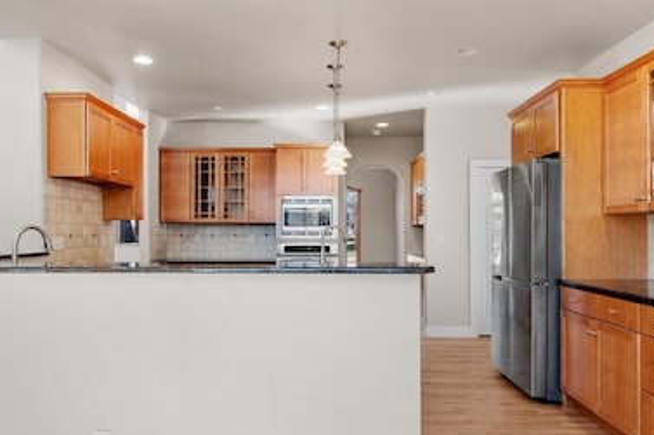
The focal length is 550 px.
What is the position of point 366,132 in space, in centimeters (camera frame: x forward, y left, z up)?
(790, -57, 121)

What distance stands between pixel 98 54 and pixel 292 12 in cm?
177

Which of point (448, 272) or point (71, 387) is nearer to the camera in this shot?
point (71, 387)

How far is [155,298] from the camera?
7.59ft

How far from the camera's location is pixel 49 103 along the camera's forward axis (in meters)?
4.01

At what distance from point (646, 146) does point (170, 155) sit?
5.05 meters

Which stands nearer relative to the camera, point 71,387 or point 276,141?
point 71,387

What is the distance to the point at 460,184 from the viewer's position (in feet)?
20.6

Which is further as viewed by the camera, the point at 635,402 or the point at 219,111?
the point at 219,111

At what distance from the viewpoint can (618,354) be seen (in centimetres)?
307

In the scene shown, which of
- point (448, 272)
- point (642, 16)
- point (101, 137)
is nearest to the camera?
point (642, 16)

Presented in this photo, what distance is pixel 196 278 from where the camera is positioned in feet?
7.61

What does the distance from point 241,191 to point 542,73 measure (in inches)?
140

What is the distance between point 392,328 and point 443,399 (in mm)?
1937

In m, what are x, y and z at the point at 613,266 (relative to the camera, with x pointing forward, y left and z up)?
(3.90, -2.02, -0.35)

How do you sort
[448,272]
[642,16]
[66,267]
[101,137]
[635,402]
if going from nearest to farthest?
[66,267] → [635,402] → [642,16] → [101,137] → [448,272]

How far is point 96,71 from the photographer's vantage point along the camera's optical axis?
4.76 metres

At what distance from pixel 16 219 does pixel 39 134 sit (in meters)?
0.63

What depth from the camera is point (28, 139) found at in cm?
392

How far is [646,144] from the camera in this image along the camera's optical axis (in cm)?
342

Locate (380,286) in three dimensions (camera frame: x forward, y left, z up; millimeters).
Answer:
(2312, -225, -294)

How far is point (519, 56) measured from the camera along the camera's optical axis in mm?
4453

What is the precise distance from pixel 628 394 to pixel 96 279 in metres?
2.77
